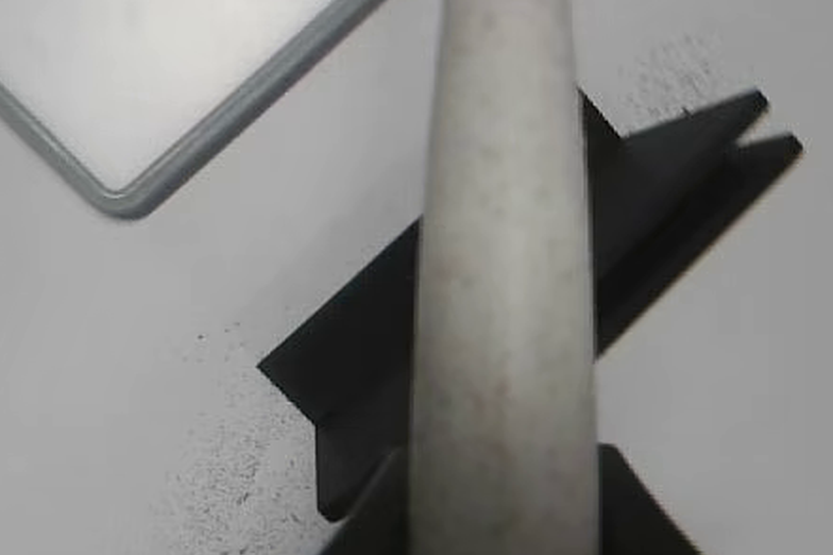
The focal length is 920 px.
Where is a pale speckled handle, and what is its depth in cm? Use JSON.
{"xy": [505, 525], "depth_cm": 8.3}
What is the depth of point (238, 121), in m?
0.321
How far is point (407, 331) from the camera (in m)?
0.340
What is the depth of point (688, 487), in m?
0.372
